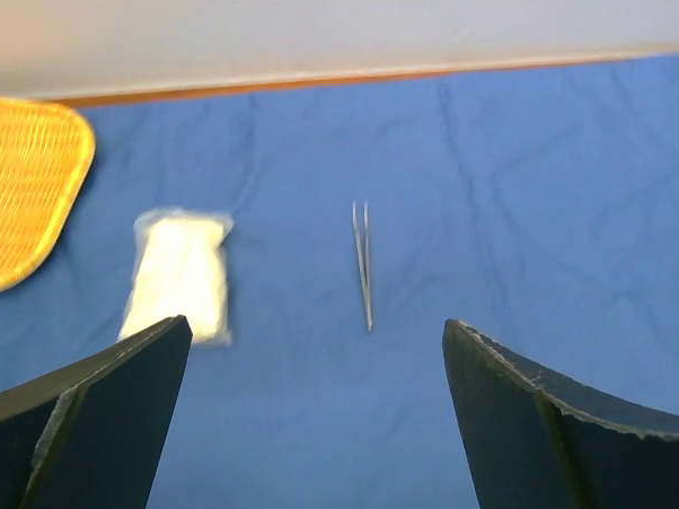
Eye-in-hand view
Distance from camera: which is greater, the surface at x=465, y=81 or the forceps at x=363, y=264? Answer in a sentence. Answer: In terms of distance to the camera, between the surface at x=465, y=81 and the forceps at x=363, y=264 the larger belongs to the surface at x=465, y=81.
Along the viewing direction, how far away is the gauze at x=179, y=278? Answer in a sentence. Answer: Along the camera's viewing axis, the gauze at x=179, y=278 is 36 centimeters out.
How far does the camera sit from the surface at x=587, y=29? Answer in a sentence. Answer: The surface at x=587, y=29 appears at a camera distance of 48 centimeters.
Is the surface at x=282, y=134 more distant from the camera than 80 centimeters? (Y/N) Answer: N
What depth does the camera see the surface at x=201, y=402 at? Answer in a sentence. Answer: The surface at x=201, y=402 lies at roughly 34 centimeters from the camera.
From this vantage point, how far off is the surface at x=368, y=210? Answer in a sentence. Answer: The camera sees the surface at x=368, y=210 at a depth of 41 centimeters.
